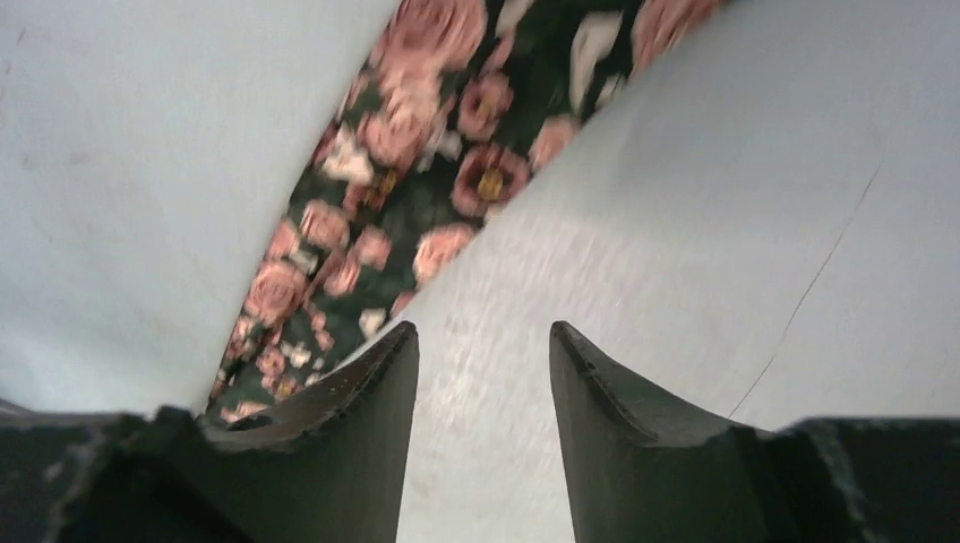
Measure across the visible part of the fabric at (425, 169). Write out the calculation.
Actual span ~ 6.3 cm
Opposite edges: (349, 89), (480, 228)
Span in the image = sqrt((480 - 349)**2 + (228 - 89)**2) = 191 px
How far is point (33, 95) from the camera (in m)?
0.192
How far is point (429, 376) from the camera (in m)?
0.230
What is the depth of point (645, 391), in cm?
8.9
